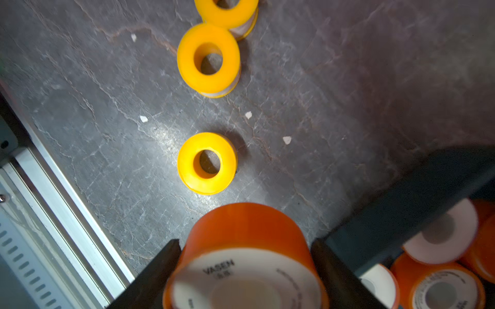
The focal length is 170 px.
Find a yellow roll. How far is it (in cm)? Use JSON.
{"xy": [207, 39], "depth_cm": 15.8}
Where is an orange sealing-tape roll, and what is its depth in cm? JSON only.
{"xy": [245, 265], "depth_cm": 6.8}
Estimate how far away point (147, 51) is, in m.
0.184
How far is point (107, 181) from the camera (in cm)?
20.1
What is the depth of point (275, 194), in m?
0.194
